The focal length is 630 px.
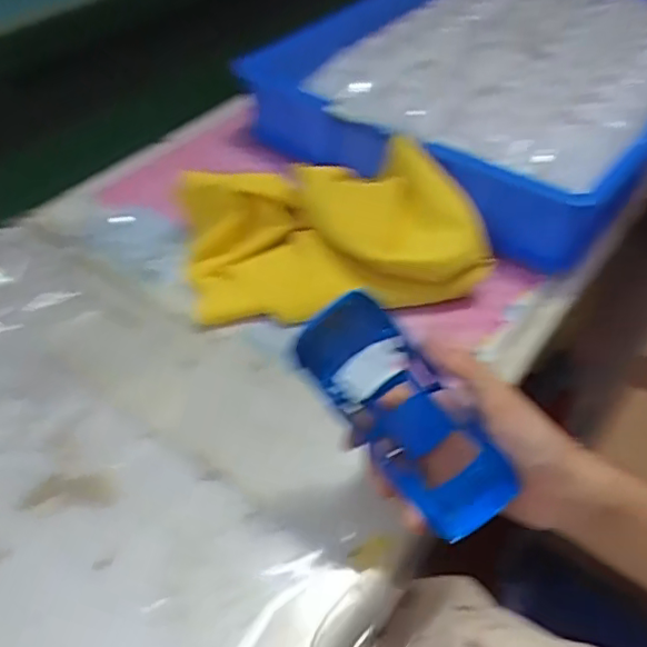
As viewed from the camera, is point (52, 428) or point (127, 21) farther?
point (127, 21)

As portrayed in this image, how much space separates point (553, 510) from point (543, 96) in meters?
0.437

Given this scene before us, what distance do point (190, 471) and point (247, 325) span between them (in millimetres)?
121

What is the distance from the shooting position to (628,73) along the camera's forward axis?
70.3 centimetres

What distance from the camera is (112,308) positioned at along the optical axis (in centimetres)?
48.0

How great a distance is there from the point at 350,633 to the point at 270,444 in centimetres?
12.6

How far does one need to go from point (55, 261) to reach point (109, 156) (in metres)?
0.757

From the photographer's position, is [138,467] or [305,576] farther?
[138,467]

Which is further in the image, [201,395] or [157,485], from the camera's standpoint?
[201,395]

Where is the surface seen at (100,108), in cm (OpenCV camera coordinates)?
(-39.3, -37.9, 110.5)

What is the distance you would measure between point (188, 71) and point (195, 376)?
2.423ft

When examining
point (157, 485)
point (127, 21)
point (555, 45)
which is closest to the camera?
point (157, 485)

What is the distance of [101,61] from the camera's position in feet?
3.292

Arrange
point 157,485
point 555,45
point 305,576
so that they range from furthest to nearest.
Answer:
point 555,45 → point 157,485 → point 305,576

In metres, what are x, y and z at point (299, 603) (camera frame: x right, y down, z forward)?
(-0.013, 0.147, 0.328)

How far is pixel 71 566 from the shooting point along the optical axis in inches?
13.57

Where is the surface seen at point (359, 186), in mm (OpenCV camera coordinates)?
(28, -108, 493)

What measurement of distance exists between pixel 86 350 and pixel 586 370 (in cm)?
77.8

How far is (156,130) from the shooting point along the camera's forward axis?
43.87 inches

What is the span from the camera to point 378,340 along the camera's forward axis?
1.041 feet

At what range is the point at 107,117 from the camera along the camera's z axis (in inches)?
43.27

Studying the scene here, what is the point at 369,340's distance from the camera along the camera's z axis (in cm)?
31.7

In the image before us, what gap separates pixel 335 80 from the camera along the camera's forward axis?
66.9 centimetres
